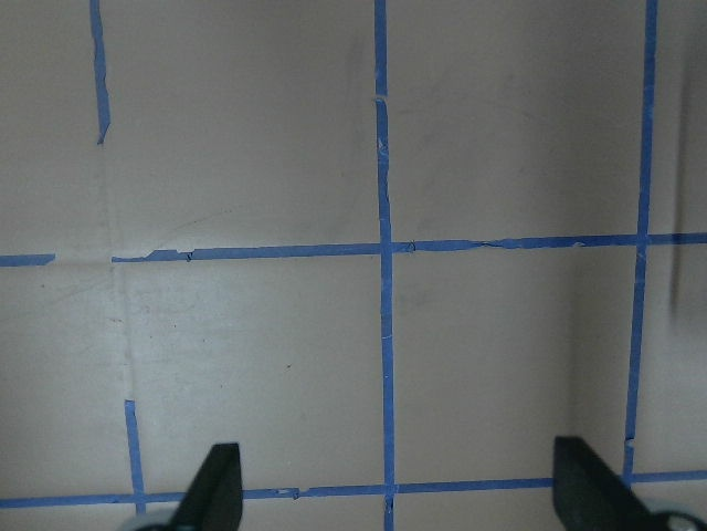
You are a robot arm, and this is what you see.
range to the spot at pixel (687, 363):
48.8 cm
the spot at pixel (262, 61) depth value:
43.9 cm
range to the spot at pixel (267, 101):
44.4 cm
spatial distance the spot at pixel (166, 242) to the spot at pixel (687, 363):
50.4 cm
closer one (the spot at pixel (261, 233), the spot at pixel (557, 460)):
the spot at pixel (557, 460)
